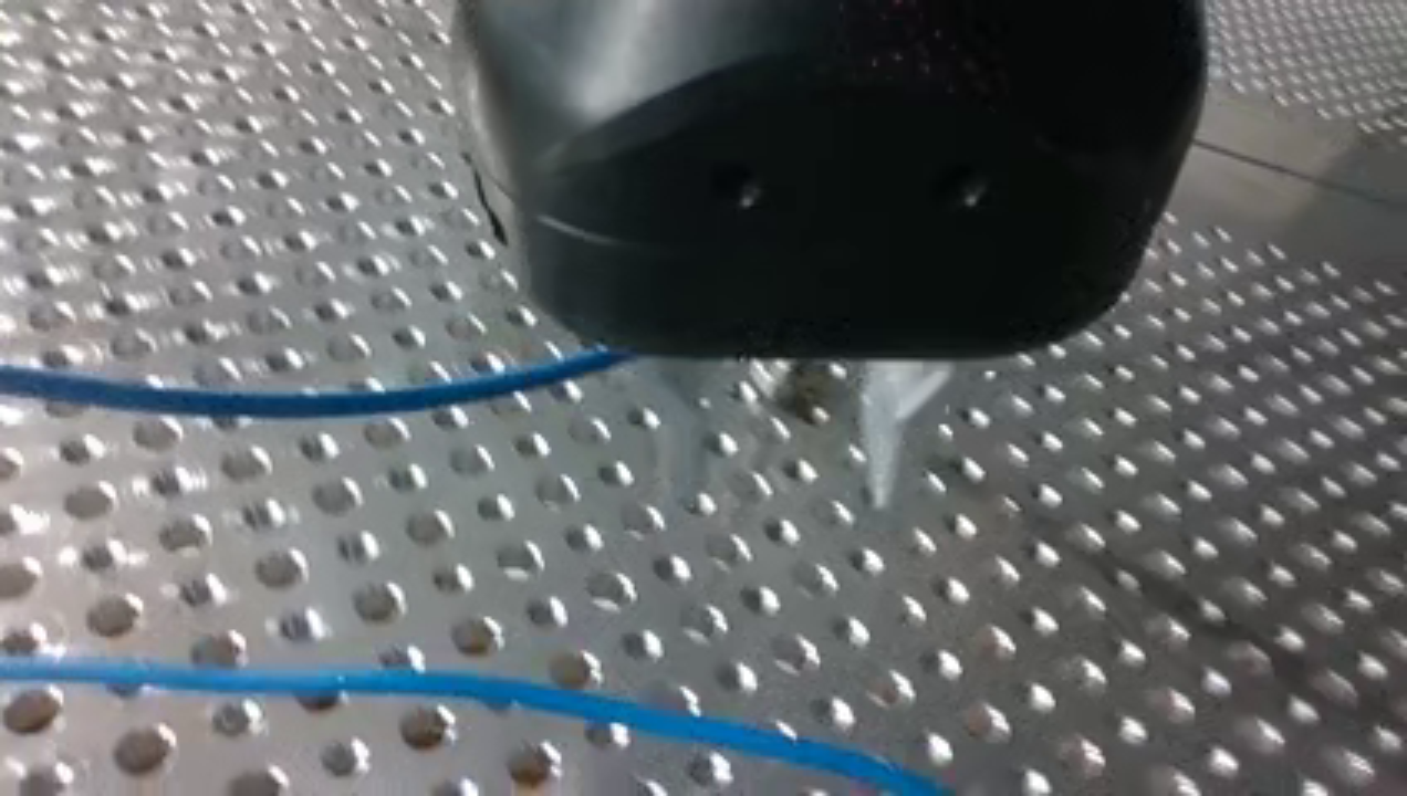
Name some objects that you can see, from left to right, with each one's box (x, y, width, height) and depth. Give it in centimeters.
- blue cable: [0, 657, 949, 139], 17.6 cm
- blue cable: [0, 348, 630, 73], 21.2 cm

